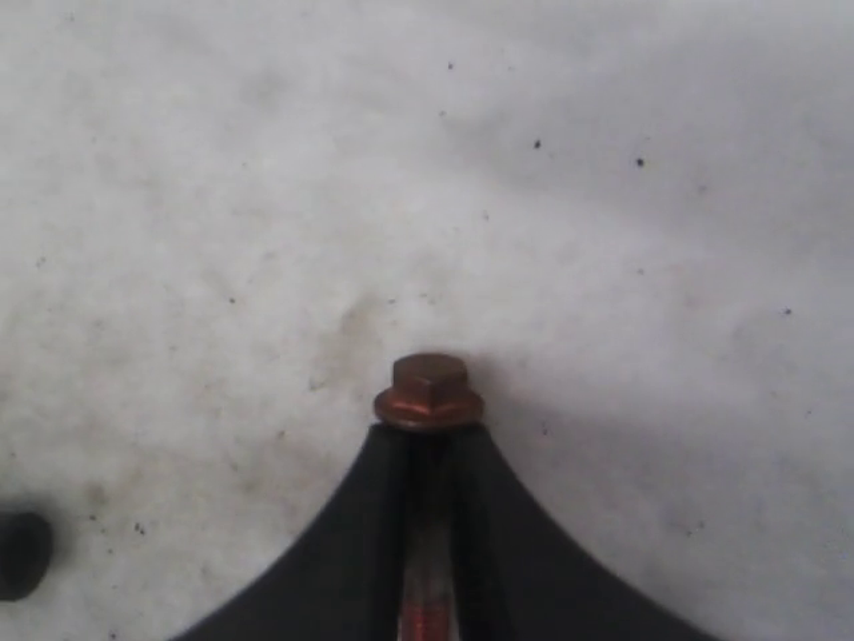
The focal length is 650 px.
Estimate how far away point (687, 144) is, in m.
0.118
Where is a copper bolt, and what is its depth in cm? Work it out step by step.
Position in the image: (427, 390)
Endpoints: (383, 391), (475, 391)
Span in pixels = 475 − 383 = 92 px
Actual span ≈ 1.6 cm
Depth = focal length × actual span ÷ span in pixels = 650 × 1.6 ÷ 92 = 11.3 cm
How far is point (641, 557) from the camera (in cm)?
12.9
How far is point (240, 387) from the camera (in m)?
0.134
